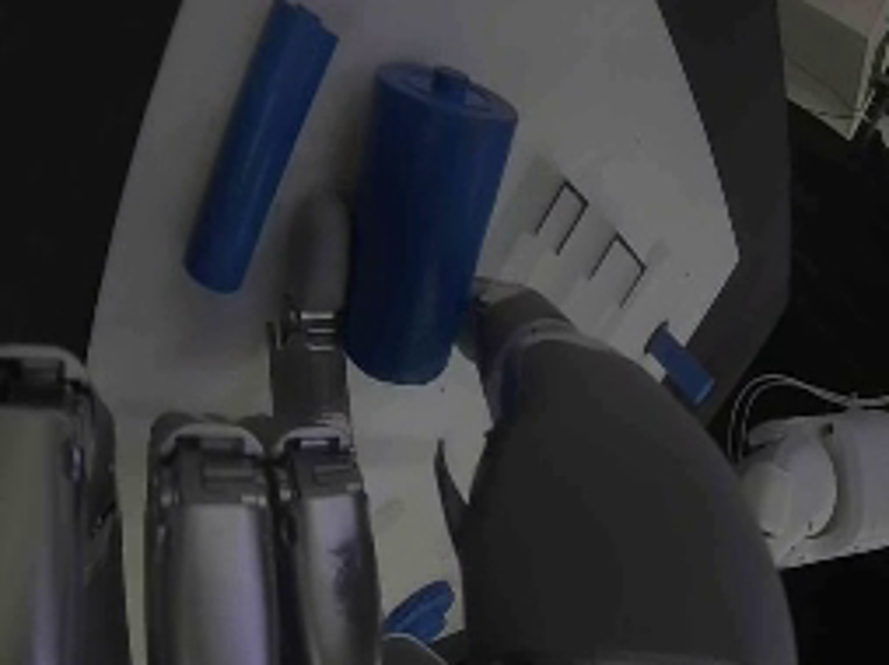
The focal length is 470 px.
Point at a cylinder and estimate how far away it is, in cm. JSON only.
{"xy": [435, 152], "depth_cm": 9.3}
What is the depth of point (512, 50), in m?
0.121
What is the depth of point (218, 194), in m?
0.092
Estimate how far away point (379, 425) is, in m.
0.183
